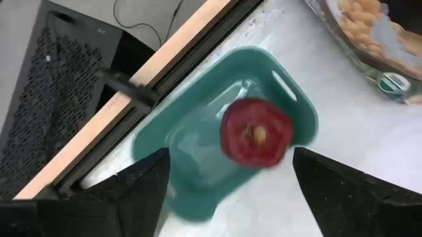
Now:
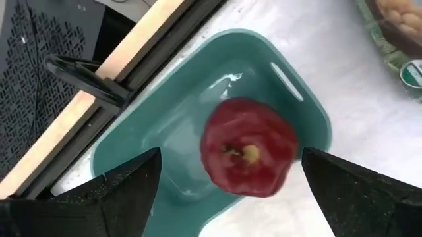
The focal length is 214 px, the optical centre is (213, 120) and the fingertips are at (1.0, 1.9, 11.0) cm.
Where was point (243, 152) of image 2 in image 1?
[254, 133]
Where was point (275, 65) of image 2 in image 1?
[275, 73]
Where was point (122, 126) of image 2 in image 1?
[155, 121]
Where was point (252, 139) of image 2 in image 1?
[261, 123]
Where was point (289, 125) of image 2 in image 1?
[287, 115]
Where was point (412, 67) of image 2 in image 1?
[385, 78]
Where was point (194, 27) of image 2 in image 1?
[211, 46]
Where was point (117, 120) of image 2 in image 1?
[149, 117]
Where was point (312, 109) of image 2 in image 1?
[304, 107]
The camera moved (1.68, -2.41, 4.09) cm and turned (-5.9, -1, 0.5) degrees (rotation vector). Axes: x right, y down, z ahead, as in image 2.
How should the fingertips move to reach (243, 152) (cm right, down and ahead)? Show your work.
Match in image 1: (254, 133)
Lens distortion: small
Corrected for the turn = (254, 133) rotated by (5.9, 1, -0.5) degrees = (258, 111)
Parallax in y = 111 - 152 = -41 px
Pixels from centre = 111 - 120 = -9 px
Depth = (focal length * move down - pixels from centre * move ahead) / parallax = (214 * (-2.41) - (-9) * 4.09) / (-41) = (-515.74 - (-36.81)) / (-41) = -478.93 / (-41) = 11.7 cm
Right of the camera = (x - centre x) * depth / focal length = (243 - 213) * 11.7 / 214 = 1.6 cm
Down from the camera = (y - centre y) * depth / focal length = (152 - 120) * 11.7 / 214 = 1.7 cm
Offset = (right, down, depth) - fingertips = (1.6, 1.7, 11.7) - (1.0, 1.9, 11.0) = (0.6, -0.2, 0.7) cm
Would the fingertips close on that exact spot? maybe
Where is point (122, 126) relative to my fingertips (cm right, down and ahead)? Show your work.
Match in image 1: (155, 121)
Lens distortion: small
Corrected for the turn = (155, 121) rotated by (5.9, 1, -0.5) degrees = (159, 99)
Parallax in x = 159 - 122 = 37 px
Pixels from centre = 159 - 213 = -54 px
Depth = (focal length * move right - pixels from centre * move ahead) / parallax = (214 * 1.68 - (-54) * 4.09) / 37 = (359.52 - (-220.86)) / 37 = 580.38 / 37 = 15.7 cm
Right of the camera = (x - centre x) * depth / focal length = (122 - 213) * 15.7 / 214 = -6.7 cm
Down from the camera = (y - centre y) * depth / focal length = (126 - 120) * 15.7 / 214 = 0.4 cm
Offset = (right, down, depth) - fingertips = (-6.7, 0.4, 15.7) - (1.0, 1.9, 11.0) = (-7.7, -1.5, 4.7) cm
Would the fingertips close on that exact spot? no
